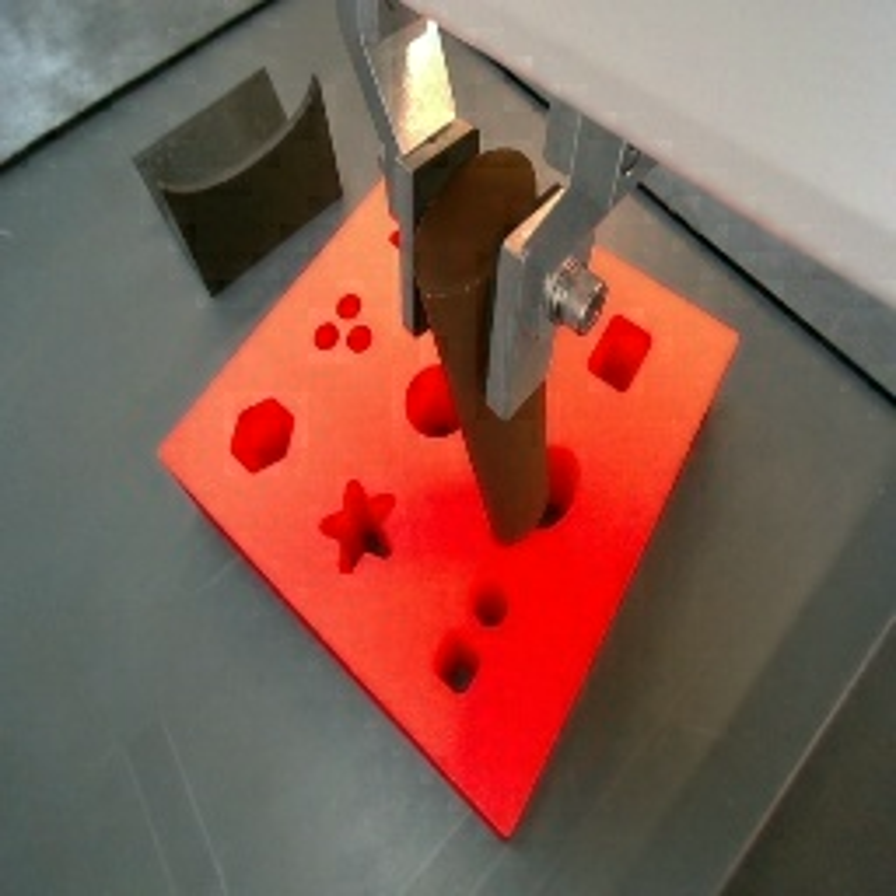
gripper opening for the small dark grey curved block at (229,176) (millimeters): 116
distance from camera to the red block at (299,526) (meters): 0.272
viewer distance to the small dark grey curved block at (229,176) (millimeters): 366
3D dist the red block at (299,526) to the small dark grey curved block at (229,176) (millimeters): 205
